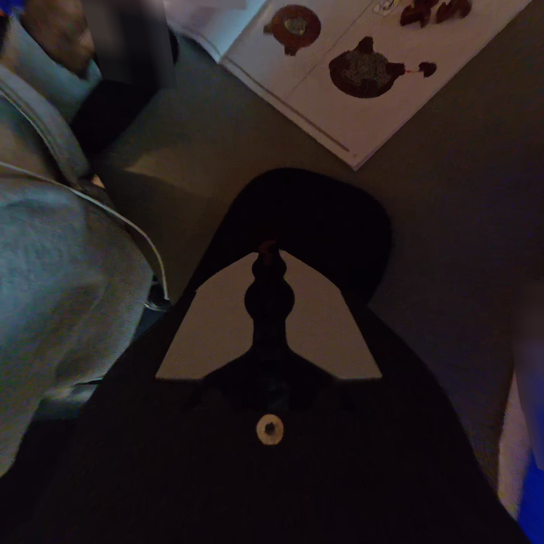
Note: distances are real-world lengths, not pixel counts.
Input: The point at [453, 159] and the point at [349, 82]: distance? Write numbers in words.
Output: One hundred two millimetres
Input: Between the point at [262, 227] and the point at [70, 38], what's the distance? Write numbers in words.
Output: Two hundred seventy millimetres
Input: From the camera, how far is the point at [70, 38]? Write numbers in words.
Output: Two hundred nineteen millimetres
Input: Find the distance between the point at [453, 159] and the camera. Write numbers in words.
Output: One hundred forty-nine millimetres
Input: What is the depth value of the point at [473, 61]? Write numbers in words.
Output: One hundred fifty-three millimetres
